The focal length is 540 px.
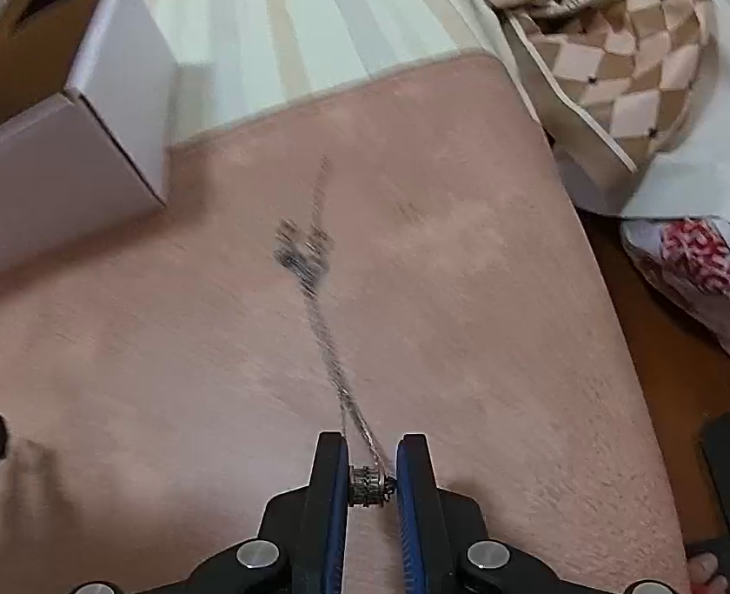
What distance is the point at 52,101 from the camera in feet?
0.535

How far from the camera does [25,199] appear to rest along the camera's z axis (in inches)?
7.65

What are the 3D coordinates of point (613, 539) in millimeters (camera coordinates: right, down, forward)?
(69, 67, 126)

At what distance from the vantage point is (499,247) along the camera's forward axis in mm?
178

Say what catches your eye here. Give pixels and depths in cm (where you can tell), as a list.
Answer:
- patterned bag [706,262]: 44.1 cm
- silver chain [305,261]
- checked blanket [601,18]: 59.0 cm

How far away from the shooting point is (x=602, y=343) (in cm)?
15.5

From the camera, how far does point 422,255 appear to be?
18.3cm

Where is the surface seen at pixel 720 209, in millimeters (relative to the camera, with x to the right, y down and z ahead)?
(349, -89, 438)

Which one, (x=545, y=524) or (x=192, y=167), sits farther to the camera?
(x=192, y=167)

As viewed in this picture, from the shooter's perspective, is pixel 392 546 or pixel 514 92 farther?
pixel 514 92

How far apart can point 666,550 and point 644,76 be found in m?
0.568

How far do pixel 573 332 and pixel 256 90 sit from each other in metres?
0.188

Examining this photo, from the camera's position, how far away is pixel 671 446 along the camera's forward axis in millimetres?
516

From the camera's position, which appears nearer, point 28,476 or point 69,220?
point 28,476

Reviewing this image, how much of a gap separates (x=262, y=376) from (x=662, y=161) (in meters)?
0.548

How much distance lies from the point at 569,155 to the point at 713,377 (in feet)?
1.038

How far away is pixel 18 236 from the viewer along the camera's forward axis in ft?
0.693

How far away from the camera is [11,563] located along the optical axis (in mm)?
154
